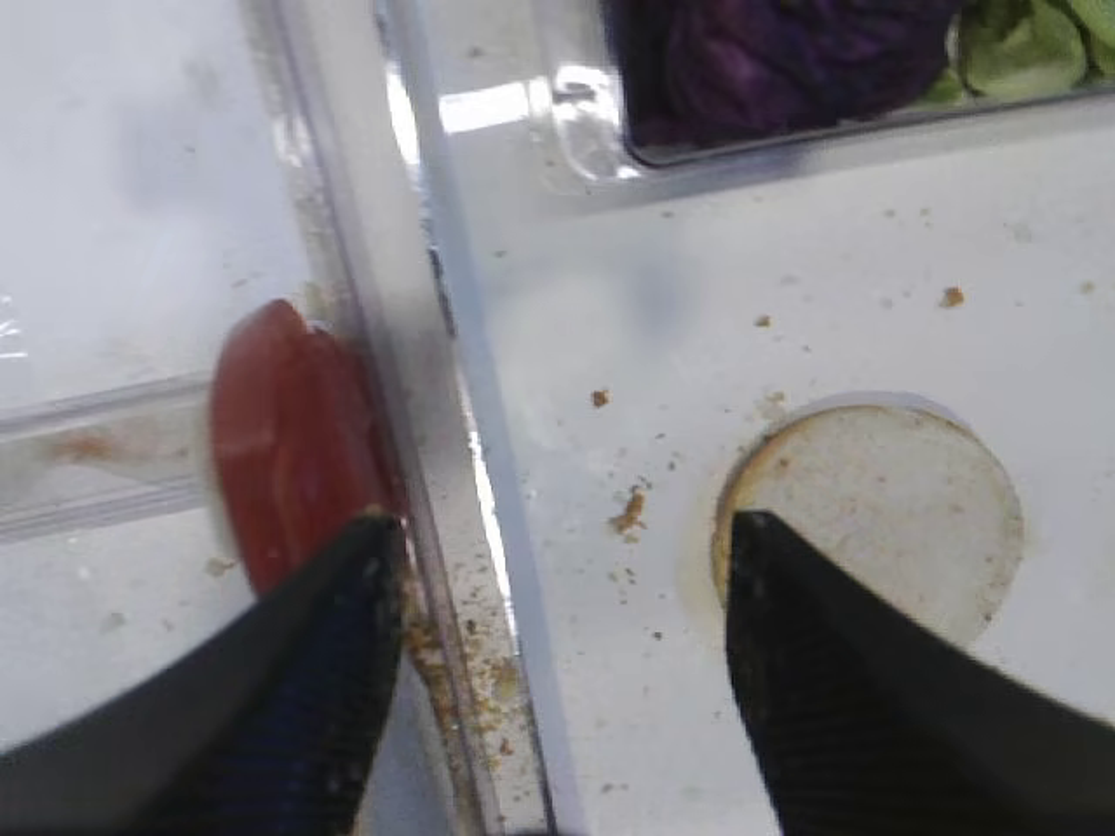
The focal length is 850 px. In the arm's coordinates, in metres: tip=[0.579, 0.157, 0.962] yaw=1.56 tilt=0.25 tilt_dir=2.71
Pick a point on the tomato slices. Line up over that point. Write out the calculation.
Tomato slices: at (288, 444)
Going straight down, the gripper lands at: (513, 407)
Offset right in the picture ≈ -0.049 m
Offset up in the picture ≈ 0.007 m (as if seen from straight overhead; perspective puts the point's pixel below the landing spot)
Picture right, in the arm's axes = (cos(yaw), sin(yaw)) = (cos(1.56), sin(1.56)) = (0.011, 1.000)
Picture up, in the arm's axes = (-sin(yaw), cos(yaw)) = (-1.000, 0.011)
Move = offset right · picture right + offset up · picture up = -0.049 · (0.011, 1.000) + 0.007 · (-1.000, 0.011) = (-0.008, -0.049) m
Target = tip + move = (0.579, 0.157) + (-0.008, -0.049) = (0.571, 0.108) m
Length of the move = √((-0.008)² + (-0.049)²) = 0.050 m
Lined up already (within 0.02 m)? 0.050 ≥ 0.02, so no
